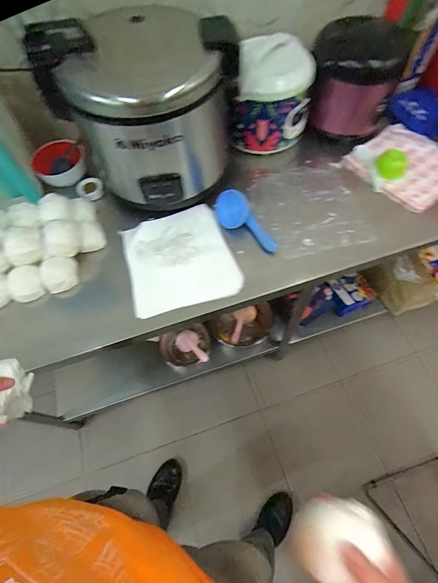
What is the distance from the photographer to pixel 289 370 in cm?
147.2

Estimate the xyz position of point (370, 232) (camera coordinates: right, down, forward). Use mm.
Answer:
(393, -153, 829)

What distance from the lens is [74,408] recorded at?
1.318 m

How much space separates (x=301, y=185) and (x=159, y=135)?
430 millimetres

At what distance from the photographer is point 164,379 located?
1326mm

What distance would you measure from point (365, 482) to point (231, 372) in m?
0.692

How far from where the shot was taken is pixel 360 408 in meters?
1.445

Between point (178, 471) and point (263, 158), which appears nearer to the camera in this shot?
point (263, 158)

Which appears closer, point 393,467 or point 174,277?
point 174,277

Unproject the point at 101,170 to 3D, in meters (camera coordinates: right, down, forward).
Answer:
(-0.329, -0.339, 0.906)

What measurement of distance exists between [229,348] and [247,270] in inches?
21.81

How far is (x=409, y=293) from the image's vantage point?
129.0cm

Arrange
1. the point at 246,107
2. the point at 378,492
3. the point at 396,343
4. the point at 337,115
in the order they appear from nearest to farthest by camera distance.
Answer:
the point at 246,107
the point at 337,115
the point at 378,492
the point at 396,343

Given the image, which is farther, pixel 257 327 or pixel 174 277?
pixel 257 327

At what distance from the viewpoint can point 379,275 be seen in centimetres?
133.4

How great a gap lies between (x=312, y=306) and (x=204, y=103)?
0.872 m

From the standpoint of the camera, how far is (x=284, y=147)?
0.944 m

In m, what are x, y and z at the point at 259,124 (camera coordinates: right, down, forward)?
(0.107, -0.440, 0.840)

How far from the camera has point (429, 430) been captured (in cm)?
139.5

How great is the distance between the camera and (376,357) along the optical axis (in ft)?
4.965

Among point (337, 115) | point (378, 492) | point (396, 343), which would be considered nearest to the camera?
point (337, 115)

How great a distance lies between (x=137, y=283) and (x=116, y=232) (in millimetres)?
160

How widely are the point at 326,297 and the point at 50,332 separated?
98.5 centimetres
